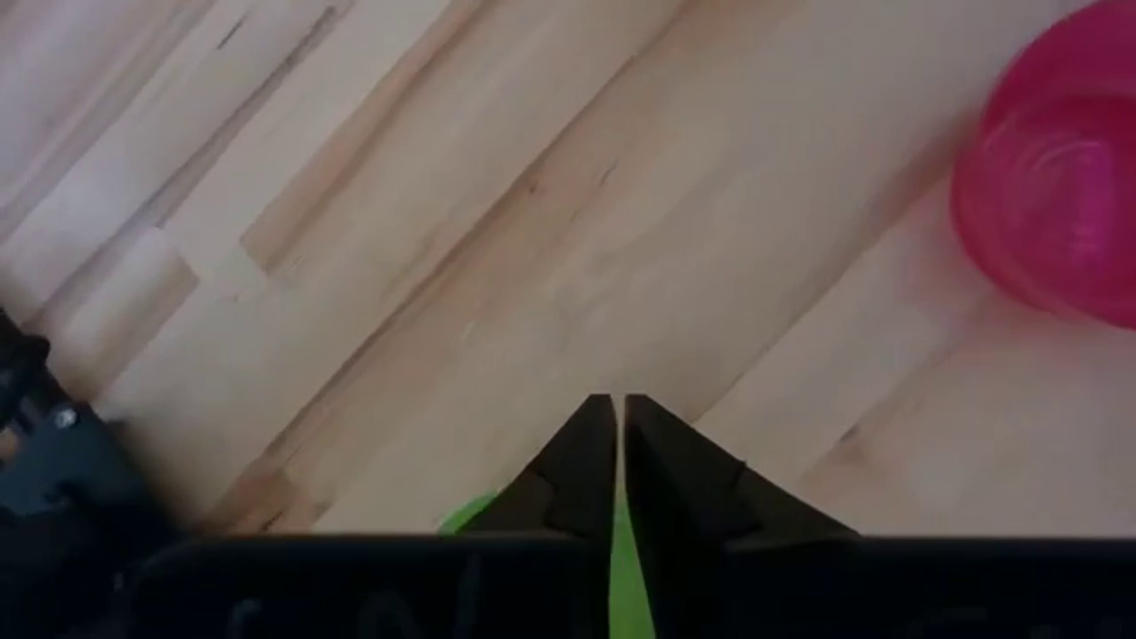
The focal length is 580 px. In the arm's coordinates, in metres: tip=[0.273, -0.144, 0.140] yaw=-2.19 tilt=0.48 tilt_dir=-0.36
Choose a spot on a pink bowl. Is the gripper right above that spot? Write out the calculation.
Pink bowl: at (1042, 197)
Spot straight below the gripper: (641, 405)
Error right in the image ≈ 0.168 m
Error up in the image ≈ 0.085 m
Image right, in the arm's axes = (cos(yaw), sin(yaw)) = (cos(-2.19), sin(-2.19)) = (-0.580, -0.814)
Image up, in the arm's axes = (-sin(yaw), cos(yaw)) = (0.814, -0.580)
Move = error right × image right + error up × image up = 0.168 × (-0.580, -0.814) + 0.085 × (0.814, -0.580) = (-0.028, -0.186) m
Goal = tip + move = (0.273, -0.144) + (-0.028, -0.186) = (0.245, -0.330) m
Distance to move = √((-0.028)² + (-0.186)²) = 0.188 m
Lined up (within 0.02 m)? 0.188 ≥ 0.02, so no
